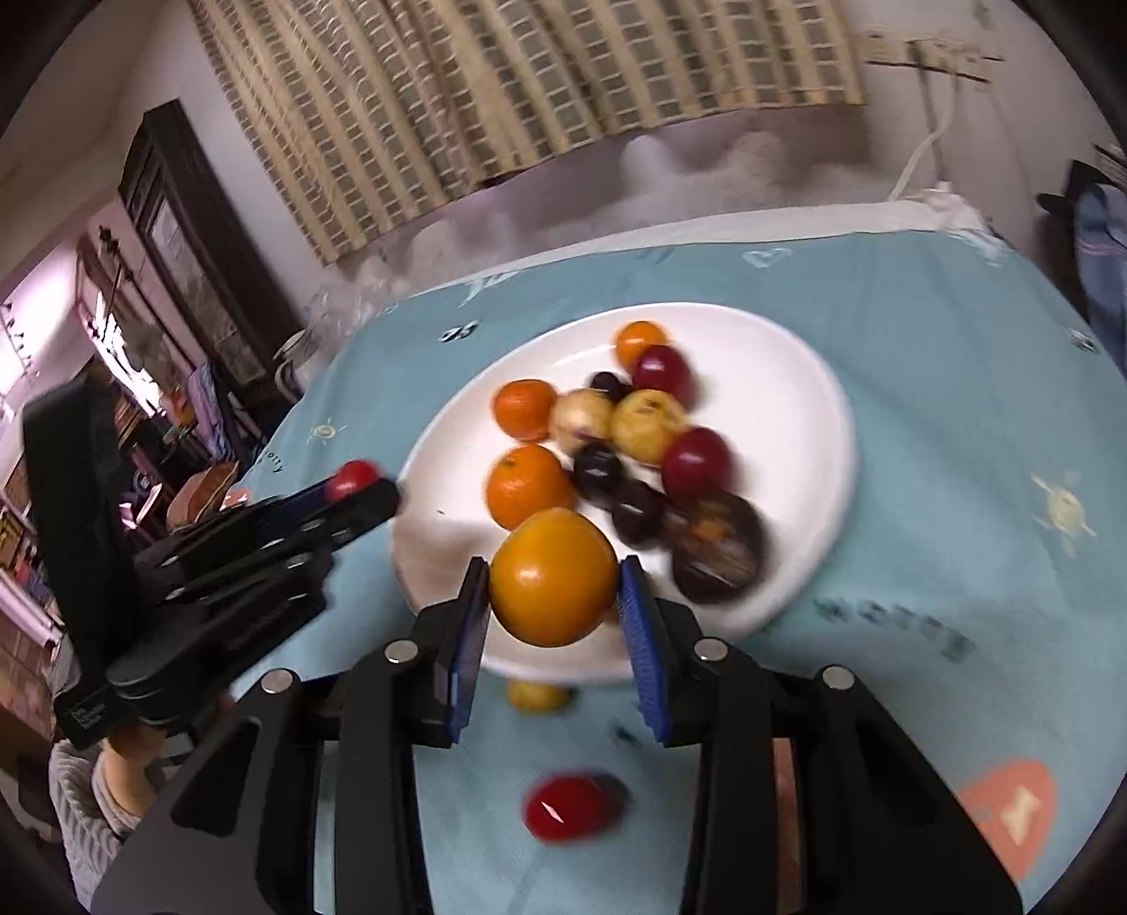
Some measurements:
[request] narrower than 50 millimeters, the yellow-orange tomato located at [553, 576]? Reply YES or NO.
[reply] YES
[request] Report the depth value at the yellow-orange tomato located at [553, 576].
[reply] 107 millimeters
